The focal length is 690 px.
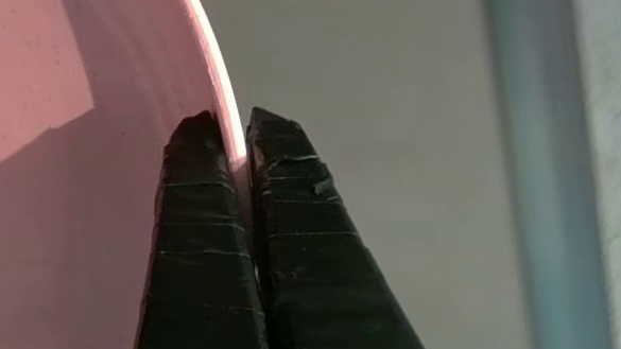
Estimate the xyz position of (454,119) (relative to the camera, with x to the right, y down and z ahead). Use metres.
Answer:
(0.062, -0.025, 0.325)

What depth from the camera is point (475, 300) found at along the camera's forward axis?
0.347m

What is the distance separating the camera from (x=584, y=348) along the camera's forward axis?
0.327 meters

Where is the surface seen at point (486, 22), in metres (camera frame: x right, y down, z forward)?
(0.071, -0.063, 0.305)

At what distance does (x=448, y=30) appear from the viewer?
314 mm

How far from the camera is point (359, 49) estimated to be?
1.100 ft

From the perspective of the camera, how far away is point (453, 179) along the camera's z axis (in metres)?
0.334

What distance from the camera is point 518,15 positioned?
0.972ft

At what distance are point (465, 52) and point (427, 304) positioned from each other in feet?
0.414

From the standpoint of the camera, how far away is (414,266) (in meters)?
0.356

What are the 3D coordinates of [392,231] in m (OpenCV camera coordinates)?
(0.038, 0.028, 0.356)

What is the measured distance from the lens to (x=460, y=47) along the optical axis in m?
0.314

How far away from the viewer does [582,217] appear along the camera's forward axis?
1.010ft

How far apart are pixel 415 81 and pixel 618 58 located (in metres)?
0.086
